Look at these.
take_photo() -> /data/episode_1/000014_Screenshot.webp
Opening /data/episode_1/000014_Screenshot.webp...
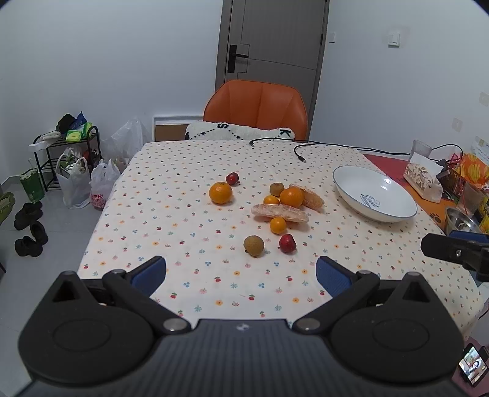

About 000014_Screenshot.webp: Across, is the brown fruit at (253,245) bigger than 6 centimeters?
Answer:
Nope
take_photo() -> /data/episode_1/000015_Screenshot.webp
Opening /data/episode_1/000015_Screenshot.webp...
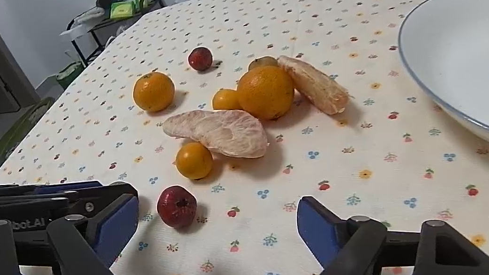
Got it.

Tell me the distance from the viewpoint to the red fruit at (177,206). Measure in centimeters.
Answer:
20.7 centimeters
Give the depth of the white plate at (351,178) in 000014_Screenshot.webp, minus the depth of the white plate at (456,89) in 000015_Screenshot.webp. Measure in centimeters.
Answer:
29.1 centimeters
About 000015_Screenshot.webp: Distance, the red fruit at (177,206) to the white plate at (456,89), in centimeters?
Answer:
20.7 centimeters
